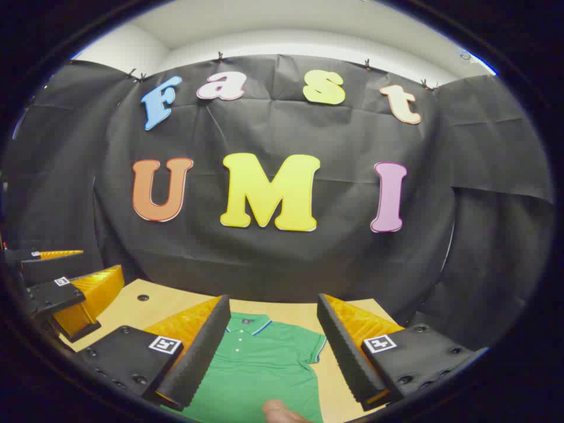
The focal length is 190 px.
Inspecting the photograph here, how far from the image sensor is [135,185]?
24.30 inches

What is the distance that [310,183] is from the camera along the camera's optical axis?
2.206 feet

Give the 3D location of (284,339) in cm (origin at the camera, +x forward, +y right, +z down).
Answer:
(45.0, 1.5, 44.2)

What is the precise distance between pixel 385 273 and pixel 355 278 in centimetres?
14.8

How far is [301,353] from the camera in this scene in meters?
0.39

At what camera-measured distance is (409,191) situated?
0.67 metres

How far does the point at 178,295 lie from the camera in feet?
2.03

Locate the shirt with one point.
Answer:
[262, 370]

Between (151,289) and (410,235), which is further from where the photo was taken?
(410,235)

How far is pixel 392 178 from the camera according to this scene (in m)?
0.67

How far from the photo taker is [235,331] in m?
0.47

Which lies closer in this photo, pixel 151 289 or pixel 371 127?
pixel 151 289

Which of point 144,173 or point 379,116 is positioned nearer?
point 144,173

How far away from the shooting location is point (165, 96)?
61.1 cm

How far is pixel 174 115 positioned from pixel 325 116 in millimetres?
656

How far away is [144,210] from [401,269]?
3.803 ft

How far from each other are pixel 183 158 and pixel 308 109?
22.17 inches

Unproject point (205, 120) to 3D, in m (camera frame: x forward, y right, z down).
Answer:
(0.654, -0.311, -0.435)
